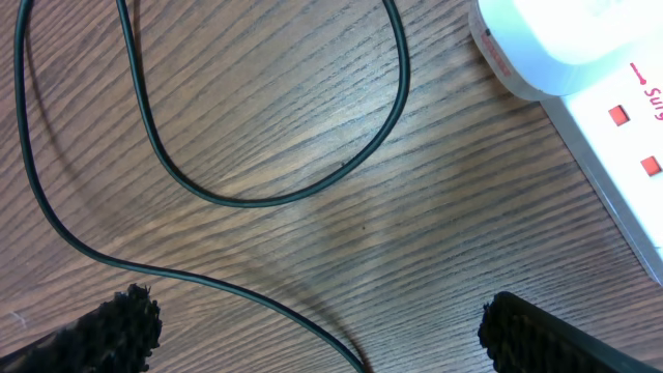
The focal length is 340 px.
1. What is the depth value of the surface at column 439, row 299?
Approx. 6.9 in
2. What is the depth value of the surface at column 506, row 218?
Approx. 6.4 in
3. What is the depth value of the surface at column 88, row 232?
Approx. 9.1 in
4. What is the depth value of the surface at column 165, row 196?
Approx. 8.3 in
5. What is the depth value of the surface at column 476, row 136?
Approx. 6.3 in
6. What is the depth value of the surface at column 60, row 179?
Approx. 9.0 in
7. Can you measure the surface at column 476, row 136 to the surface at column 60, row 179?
Approx. 10.4 in
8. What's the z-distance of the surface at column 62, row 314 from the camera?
Approx. 9.8 in
